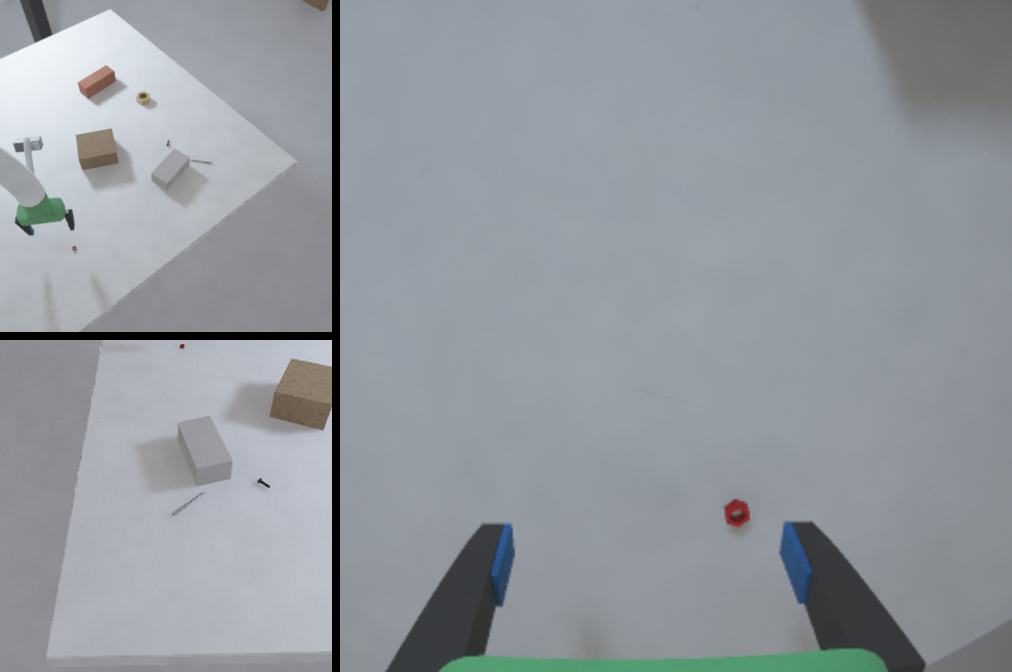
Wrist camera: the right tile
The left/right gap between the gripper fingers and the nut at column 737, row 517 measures 4 centimeters to the right.
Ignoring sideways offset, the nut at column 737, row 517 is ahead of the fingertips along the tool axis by 6 centimeters.
